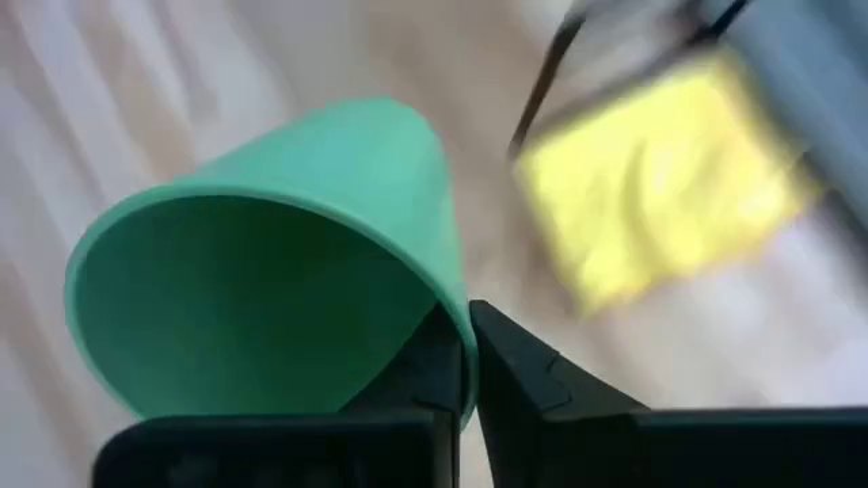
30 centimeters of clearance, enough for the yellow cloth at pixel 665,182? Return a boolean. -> True
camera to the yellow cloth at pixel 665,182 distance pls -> 36.0 centimeters.
